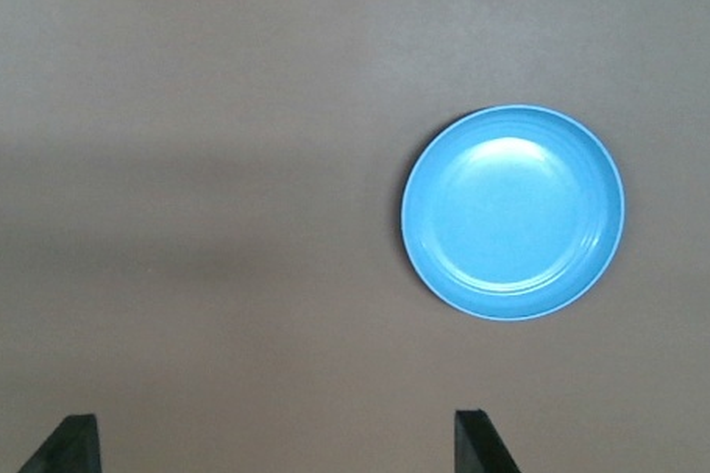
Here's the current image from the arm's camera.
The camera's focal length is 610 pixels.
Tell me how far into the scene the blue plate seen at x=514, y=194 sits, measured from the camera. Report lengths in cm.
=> 55.2
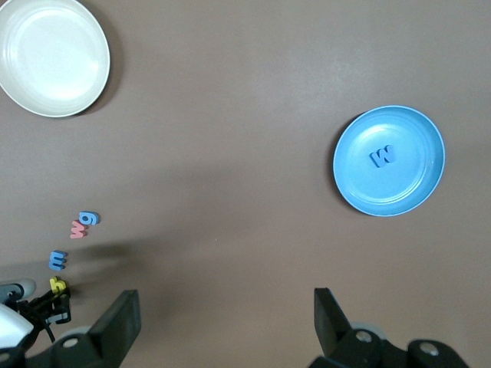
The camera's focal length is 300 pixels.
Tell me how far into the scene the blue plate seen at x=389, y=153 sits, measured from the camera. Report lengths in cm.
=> 53.0
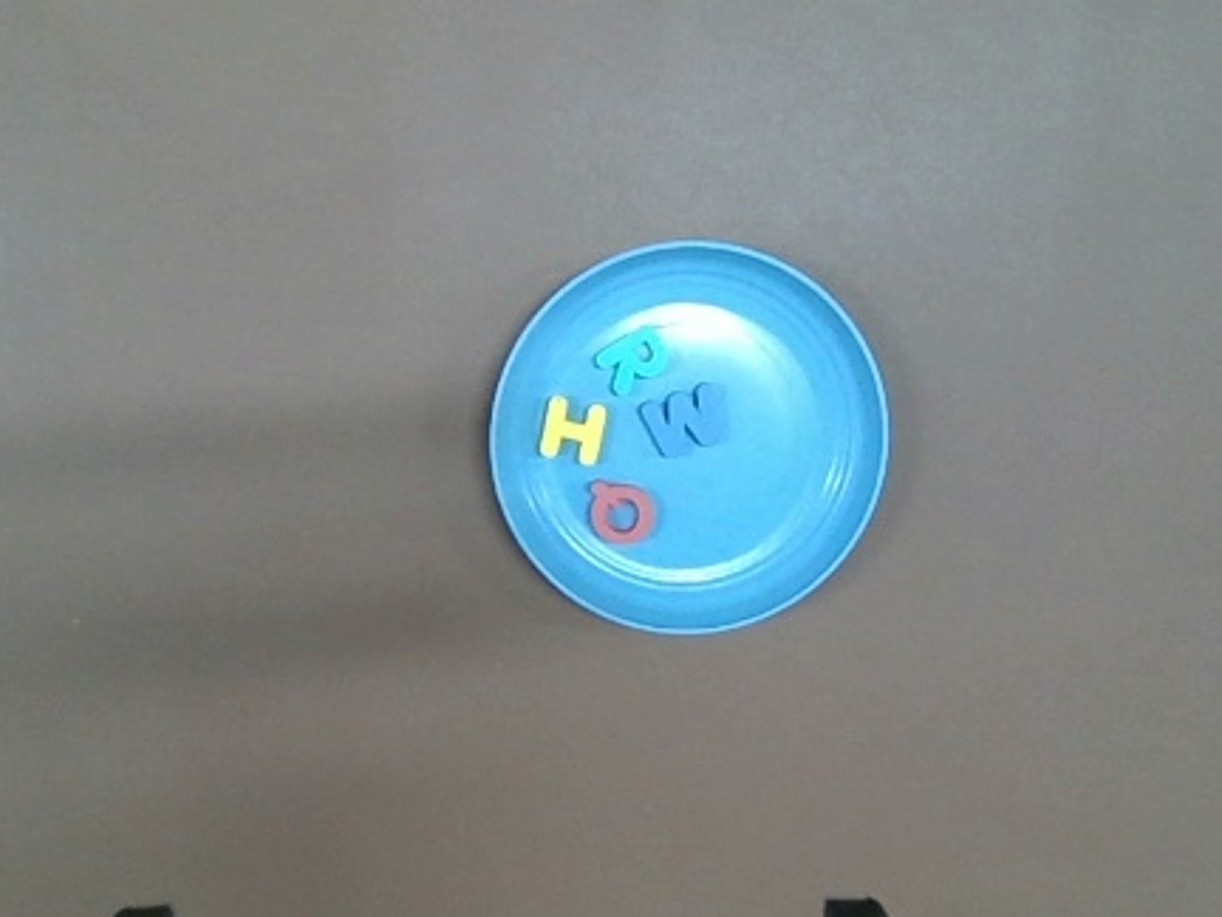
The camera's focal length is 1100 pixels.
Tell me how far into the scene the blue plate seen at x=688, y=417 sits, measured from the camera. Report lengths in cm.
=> 55.5
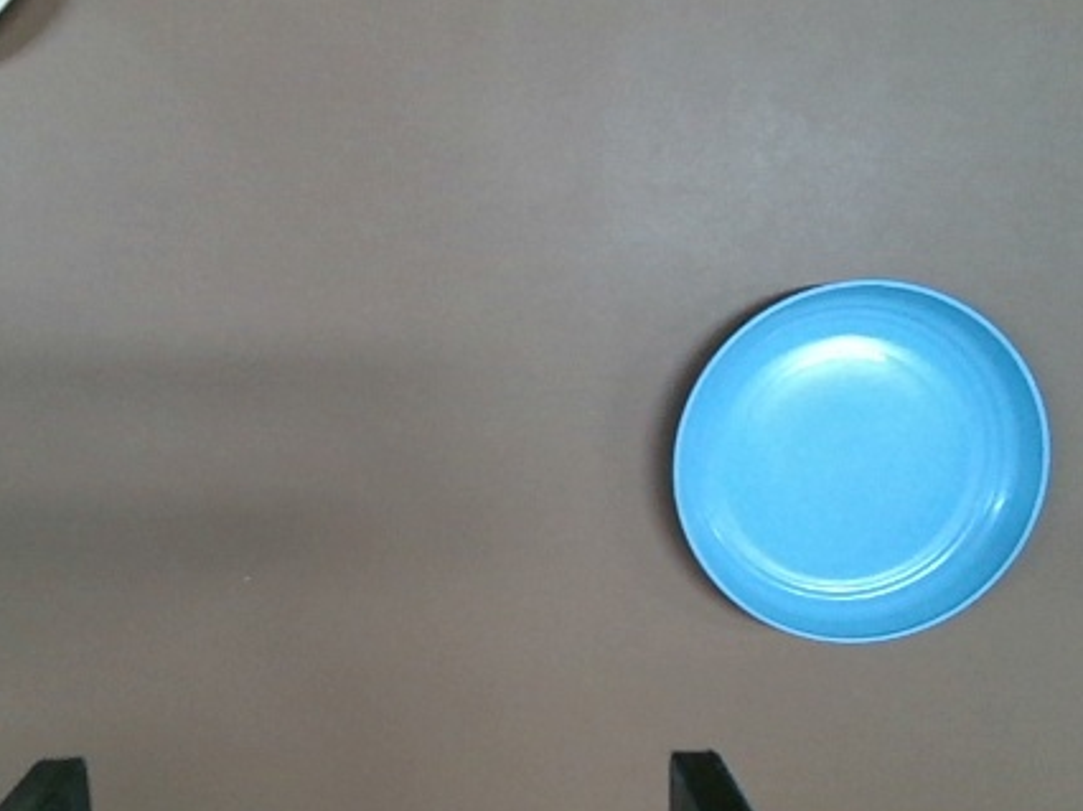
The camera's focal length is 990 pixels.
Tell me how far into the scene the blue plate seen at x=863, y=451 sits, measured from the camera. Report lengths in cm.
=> 53.6
